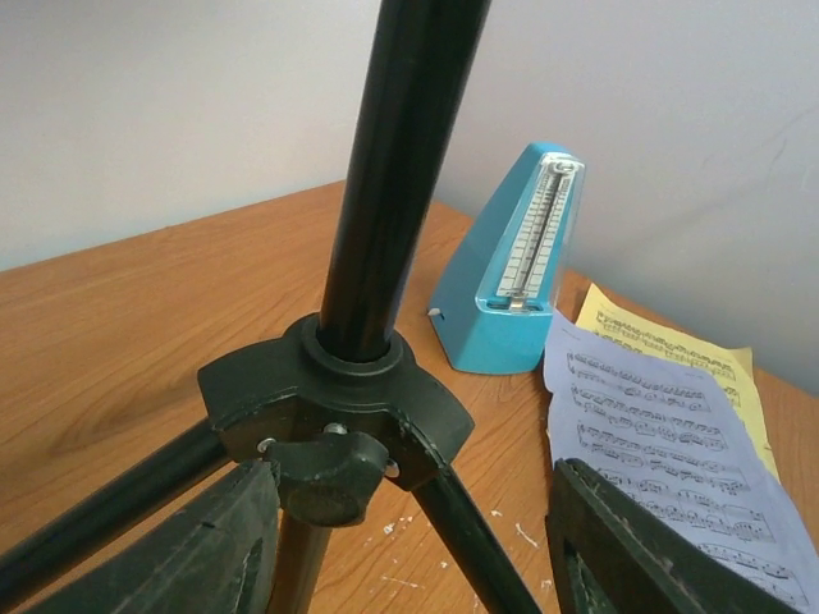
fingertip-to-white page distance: 44.3 cm.
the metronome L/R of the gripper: Right.
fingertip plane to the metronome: 33.4 cm.
